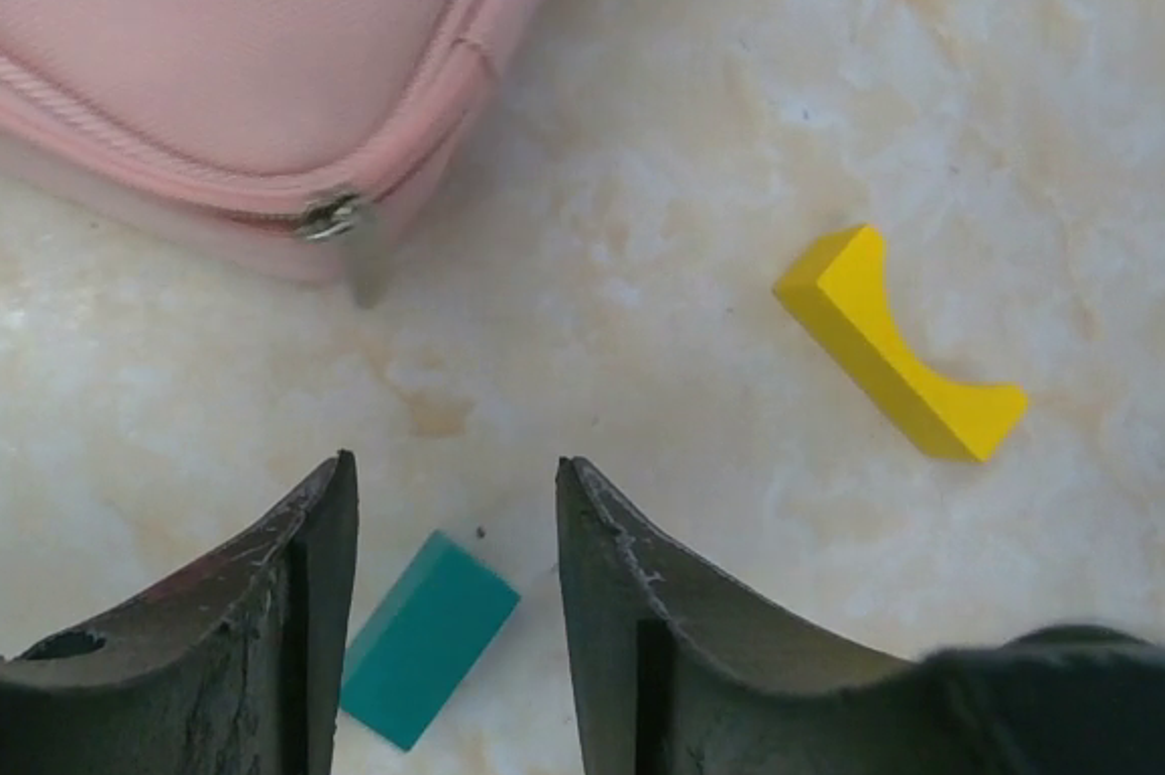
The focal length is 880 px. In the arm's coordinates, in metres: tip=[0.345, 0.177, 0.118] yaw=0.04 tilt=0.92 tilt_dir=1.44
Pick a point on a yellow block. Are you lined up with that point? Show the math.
Yellow block: pixel (958, 418)
Going straight down, the gripper lands at: (385, 448)
Error right in the picture ≈ 0.161 m
Error up in the picture ≈ 0.009 m
Picture right, in the arm's axes = (cos(yaw), sin(yaw)) = (cos(0.04), sin(0.04)) = (0.999, 0.040)
Picture up, in the arm's axes = (-sin(yaw), cos(yaw)) = (-0.040, 0.999)
Move = error right × picture right + error up × picture up = 0.161 × (0.999, 0.040) + 0.009 × (-0.040, 0.999) = (0.160, 0.015) m
New position = tip + move = (0.345, 0.177) + (0.160, 0.015) = (0.505, 0.192) m
Distance to move = √(0.160² + 0.015²) = 0.161 m
Lined up (within 0.02 m)? 0.161 ≥ 0.02, so no
